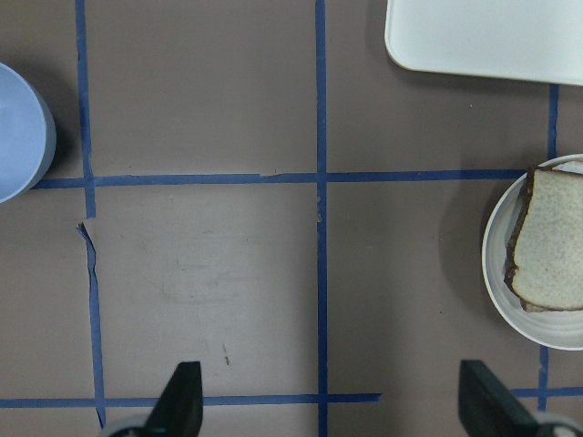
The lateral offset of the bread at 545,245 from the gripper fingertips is 23.7 cm to the right.
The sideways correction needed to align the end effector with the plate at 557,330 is 27.0 cm to the right.
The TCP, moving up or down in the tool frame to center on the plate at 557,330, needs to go 9.1 cm down.
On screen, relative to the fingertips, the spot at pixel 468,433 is lower.
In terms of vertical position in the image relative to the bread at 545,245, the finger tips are further down.
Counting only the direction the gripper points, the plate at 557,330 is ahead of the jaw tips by 28.0 cm.
